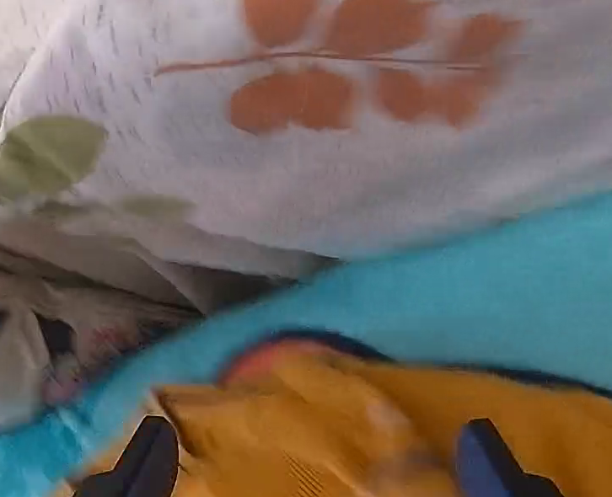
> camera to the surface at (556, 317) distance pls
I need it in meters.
approximately 0.194 m
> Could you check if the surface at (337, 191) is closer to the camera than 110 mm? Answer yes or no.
no
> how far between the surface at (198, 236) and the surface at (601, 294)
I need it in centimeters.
approximately 18.5 cm
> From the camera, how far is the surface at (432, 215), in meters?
approximately 0.226 m
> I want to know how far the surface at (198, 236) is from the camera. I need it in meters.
approximately 0.251 m
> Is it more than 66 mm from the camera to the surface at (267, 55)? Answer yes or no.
yes
